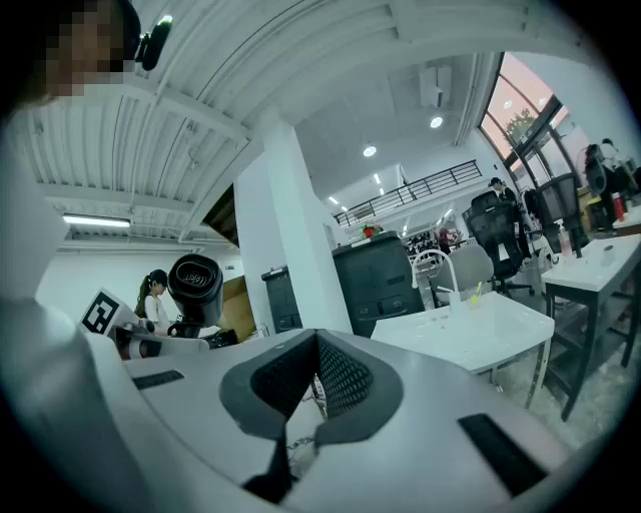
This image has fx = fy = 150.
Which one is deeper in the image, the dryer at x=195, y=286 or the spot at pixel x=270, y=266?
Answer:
That's the spot at pixel x=270, y=266.
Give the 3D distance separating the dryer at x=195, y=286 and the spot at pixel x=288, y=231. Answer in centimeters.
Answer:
Roughly 83.8 centimeters.
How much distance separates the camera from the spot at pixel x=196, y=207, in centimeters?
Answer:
Maybe 207.5 centimeters.
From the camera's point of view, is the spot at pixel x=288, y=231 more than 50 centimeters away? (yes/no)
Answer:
Yes.
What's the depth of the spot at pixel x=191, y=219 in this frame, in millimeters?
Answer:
2319 millimeters or so.
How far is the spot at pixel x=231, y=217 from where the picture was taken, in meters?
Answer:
Estimated at 2.671 meters.
